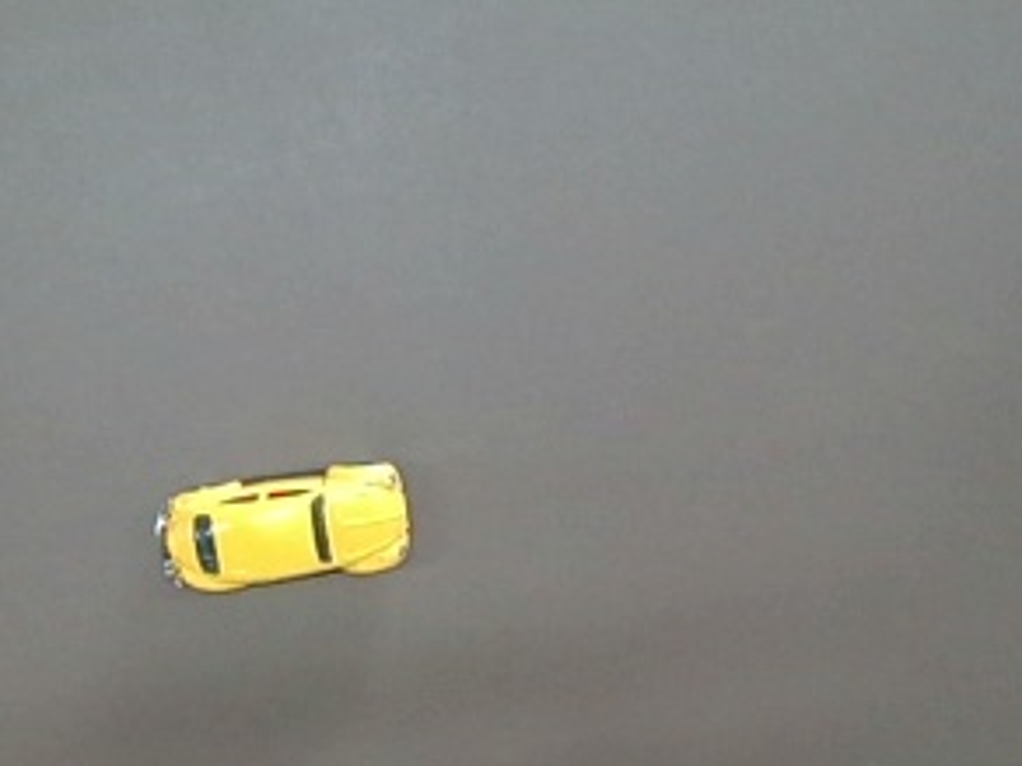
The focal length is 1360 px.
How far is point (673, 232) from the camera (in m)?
0.589
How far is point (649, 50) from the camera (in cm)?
57.5
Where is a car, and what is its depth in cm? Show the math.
Position in the image: (281, 526)
Edge pixels: (160, 543), (406, 513)
Apparent span = √((406 - 160)² + (543 - 513)²) = 248 px
Real span ≈ 10.8 cm
Depth = focal length × real span / apparent span = 1360 × 10.8 / 248 = 59.2 cm
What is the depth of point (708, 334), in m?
0.598
